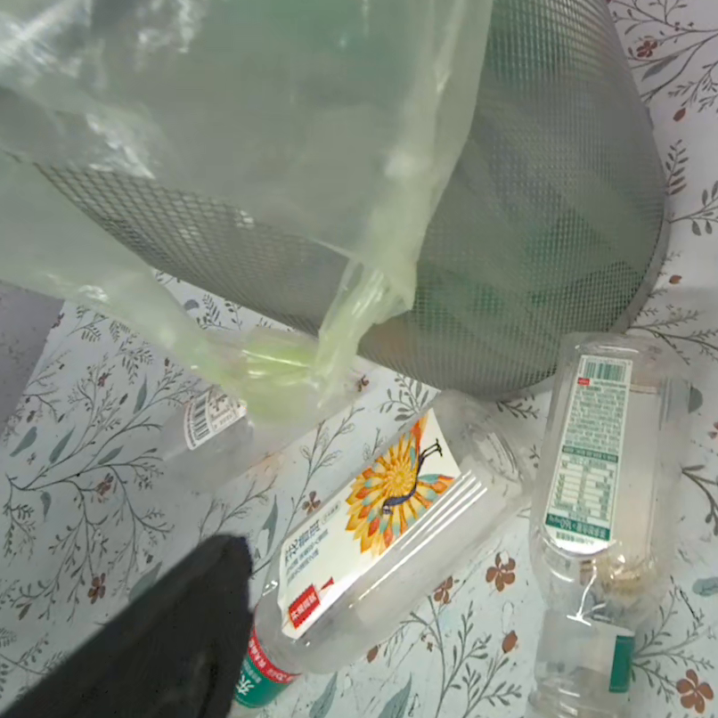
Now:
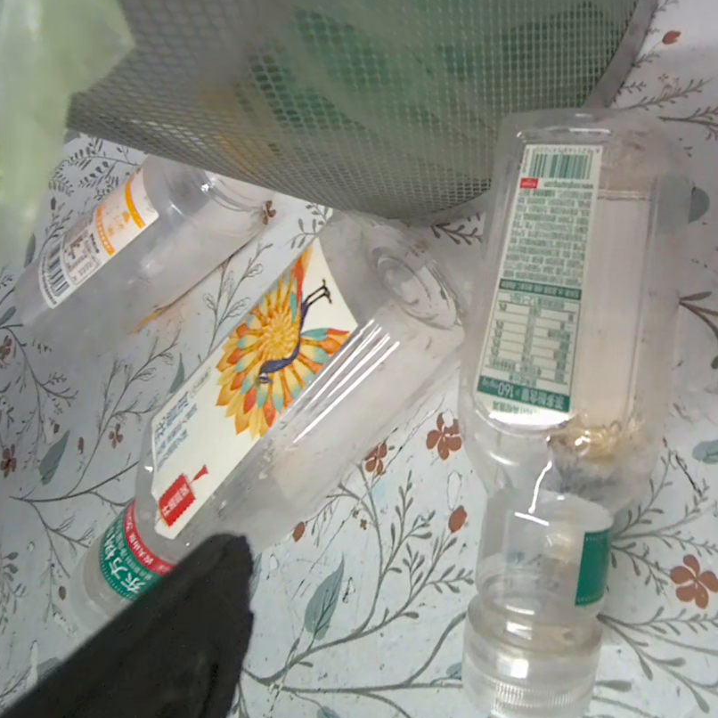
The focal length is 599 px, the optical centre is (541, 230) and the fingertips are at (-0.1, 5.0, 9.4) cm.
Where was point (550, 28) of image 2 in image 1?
[597, 279]
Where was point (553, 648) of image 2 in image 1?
out of view
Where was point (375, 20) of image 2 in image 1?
[498, 277]
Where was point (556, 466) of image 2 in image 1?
[594, 591]
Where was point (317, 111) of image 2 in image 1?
[449, 326]
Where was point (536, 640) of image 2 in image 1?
[581, 717]
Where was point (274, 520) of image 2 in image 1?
[352, 644]
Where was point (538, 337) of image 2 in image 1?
[589, 487]
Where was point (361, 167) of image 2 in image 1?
[464, 360]
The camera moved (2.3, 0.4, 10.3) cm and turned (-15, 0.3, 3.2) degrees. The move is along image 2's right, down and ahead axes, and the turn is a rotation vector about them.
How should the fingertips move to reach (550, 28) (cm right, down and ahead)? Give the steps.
In image 1: (597, 279)
Lens distortion: small, but non-square pixels can throw off triangulation
Estimated depth ~ 19.6 cm
Right of the camera ~ 0.3 cm
Down from the camera ~ -6.2 cm
From the fingertips = (right, down, depth) - fingertips = (0.3, -6.2, 19.6) - (-0.1, 5.0, 9.4) = (0.4, -11.2, 10.2) cm
Would the fingertips close on that exact spot? no
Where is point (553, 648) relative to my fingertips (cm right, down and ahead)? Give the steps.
In image 1: out of view, so can't triangulate
Estimated depth ~ 16.7 cm
Right of the camera ~ 0.3 cm
Down from the camera ~ 10.9 cm
From the fingertips = (right, down, depth) - fingertips = (0.3, 10.9, 16.7) - (-0.1, 5.0, 9.4) = (0.4, 5.9, 7.3) cm
Would the fingertips close on that exact spot? no
